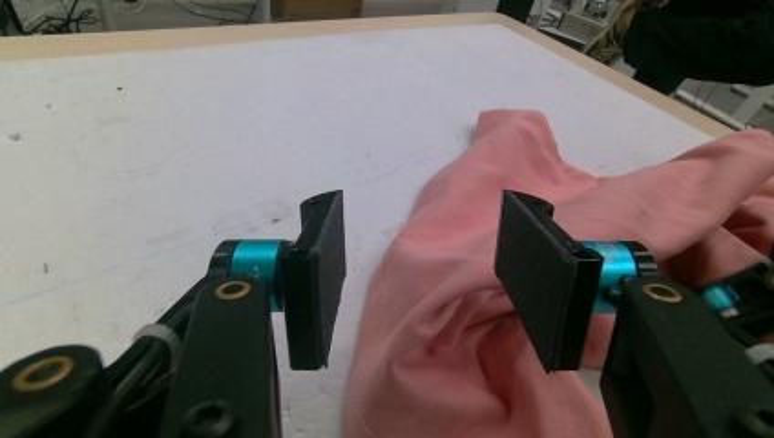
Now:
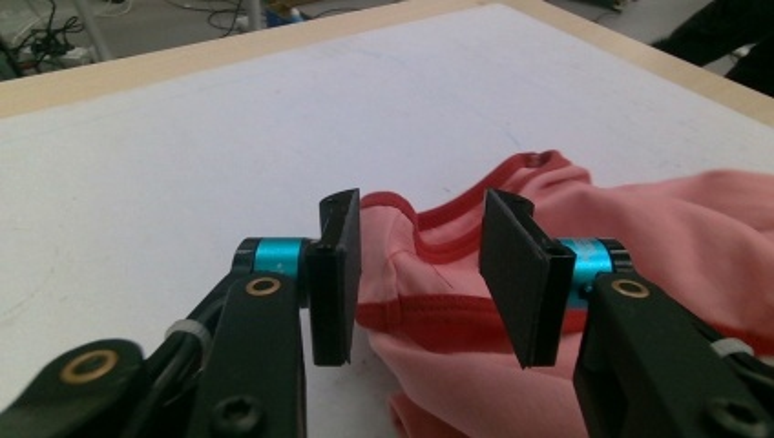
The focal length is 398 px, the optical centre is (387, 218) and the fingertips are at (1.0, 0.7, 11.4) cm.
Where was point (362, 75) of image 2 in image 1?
[390, 59]
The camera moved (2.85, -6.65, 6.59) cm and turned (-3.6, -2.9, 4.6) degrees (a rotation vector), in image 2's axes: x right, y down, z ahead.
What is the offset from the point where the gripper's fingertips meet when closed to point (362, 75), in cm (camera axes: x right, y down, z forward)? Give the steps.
In image 1: (390, 59)
Lens distortion: small
Corrected for the turn = (390, 59) rotated by (3.6, 2.9, -4.6) degrees = (396, 29)
Shift in y = 29 - 75 = -46 px
Pixels from centre = 29 - 218 = -189 px
Depth = (focal length * move down - pixels from centre * move ahead) / shift = (398 * (-6.65) - (-189) * 6.59) / (-46) = (-2646.7 - (-1245.51)) / (-46) = -1401.19 / (-46) = 30.5 cm
Right of the camera = (x - centre x) * depth / focal length = (362 - 387) * 30.5 / 398 = -1.9 cm
Down from the camera = (y - centre y) * depth / focal length = (75 - 218) * 30.5 / 398 = -11.0 cm
From the fingertips = (right, down, depth) - fingertips = (-1.9, -11.0, 30.5) - (1.0, 0.7, 11.4) = (-2.9, -11.7, 19.1) cm
Between the fingers? no
